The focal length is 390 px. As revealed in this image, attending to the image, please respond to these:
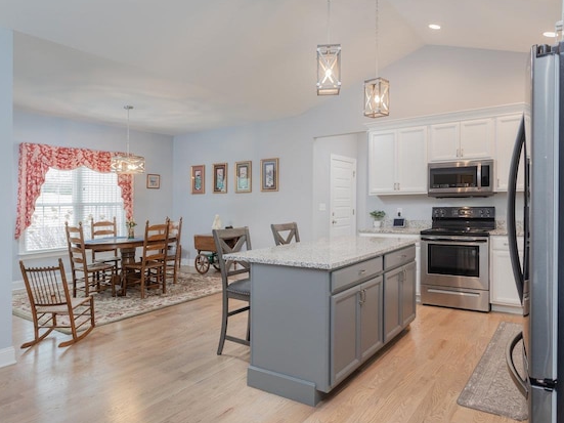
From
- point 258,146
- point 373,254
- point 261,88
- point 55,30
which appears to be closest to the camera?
point 373,254

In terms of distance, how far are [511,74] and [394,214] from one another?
88.9 inches

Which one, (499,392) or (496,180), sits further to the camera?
(496,180)

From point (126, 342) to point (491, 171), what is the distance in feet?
14.4

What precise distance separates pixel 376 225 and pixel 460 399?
333cm

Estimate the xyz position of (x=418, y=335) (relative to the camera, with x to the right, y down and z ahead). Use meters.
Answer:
(1.32, 1.20, 3.73)

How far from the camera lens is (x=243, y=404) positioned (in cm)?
246

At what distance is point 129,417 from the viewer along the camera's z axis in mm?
2308

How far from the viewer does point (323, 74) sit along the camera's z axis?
110 inches

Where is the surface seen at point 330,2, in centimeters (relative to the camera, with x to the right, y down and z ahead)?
(50, -219, 405)

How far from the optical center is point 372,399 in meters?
2.50

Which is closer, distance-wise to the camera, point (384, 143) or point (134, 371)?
point (134, 371)

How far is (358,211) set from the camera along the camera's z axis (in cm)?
785

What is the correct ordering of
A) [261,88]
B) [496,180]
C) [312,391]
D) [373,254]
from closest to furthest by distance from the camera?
[312,391]
[373,254]
[496,180]
[261,88]

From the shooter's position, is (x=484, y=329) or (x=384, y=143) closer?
(x=484, y=329)

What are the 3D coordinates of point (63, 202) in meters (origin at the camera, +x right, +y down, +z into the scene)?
(-3.64, -0.15, 6.47)

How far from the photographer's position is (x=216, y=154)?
305 inches

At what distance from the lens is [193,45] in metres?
4.18

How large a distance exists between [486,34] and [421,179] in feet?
5.92

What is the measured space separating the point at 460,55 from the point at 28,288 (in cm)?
557

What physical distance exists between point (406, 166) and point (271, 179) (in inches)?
100

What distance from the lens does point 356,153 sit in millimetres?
7793

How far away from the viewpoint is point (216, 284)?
19.7 ft
